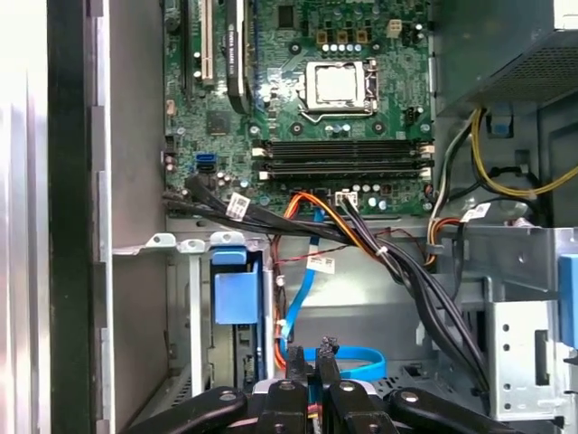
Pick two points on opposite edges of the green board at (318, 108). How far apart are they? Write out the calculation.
Physical size ≈ 23.9 cm
Opposite edges: (167, 108), (429, 108)
Apparent size = 429 - 167 = 262 px
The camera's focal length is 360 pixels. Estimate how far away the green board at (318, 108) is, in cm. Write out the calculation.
Depth = focal length * physical size / apparent size = 360 * 23.9 / 262 = 32.8 cm
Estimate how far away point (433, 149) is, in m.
0.31
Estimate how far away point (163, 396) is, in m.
0.27
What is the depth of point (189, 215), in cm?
32.5
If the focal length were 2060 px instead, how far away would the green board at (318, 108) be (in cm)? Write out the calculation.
Depth = focal length * physical size / apparent size = 2060 * 23.9 / 262 = 187.9 cm
